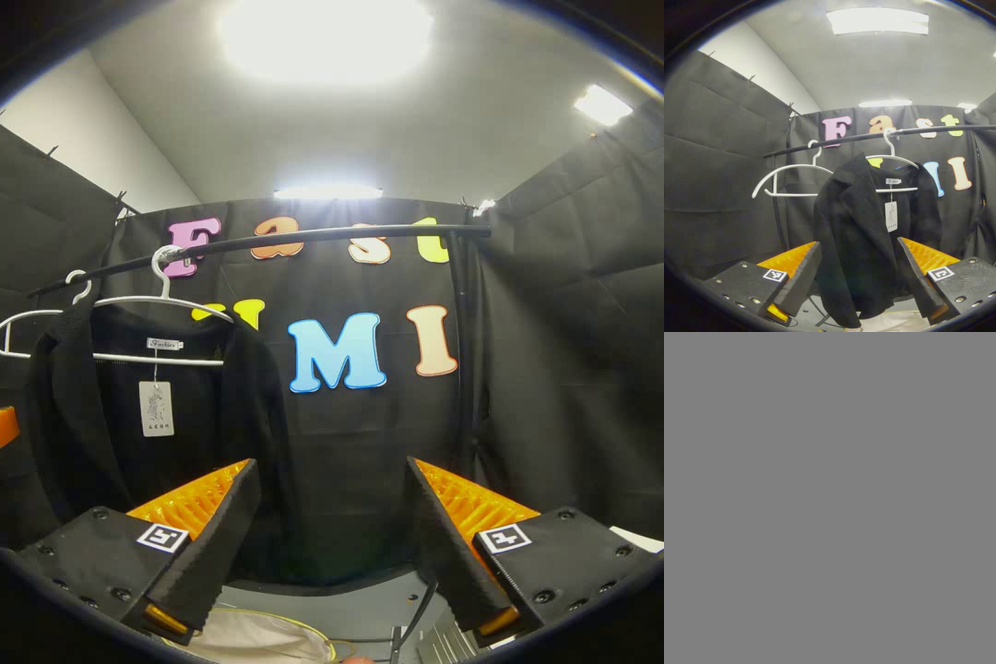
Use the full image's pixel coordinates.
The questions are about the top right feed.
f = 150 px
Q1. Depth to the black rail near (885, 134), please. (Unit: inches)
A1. 15.3in

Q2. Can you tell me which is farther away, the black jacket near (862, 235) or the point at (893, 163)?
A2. The point at (893, 163)

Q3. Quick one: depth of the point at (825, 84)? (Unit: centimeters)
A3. 255.4cm

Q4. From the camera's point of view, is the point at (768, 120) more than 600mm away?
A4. Yes

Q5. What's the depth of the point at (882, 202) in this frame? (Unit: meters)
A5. 0.357m

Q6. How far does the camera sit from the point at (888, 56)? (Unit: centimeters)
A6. 159.0cm

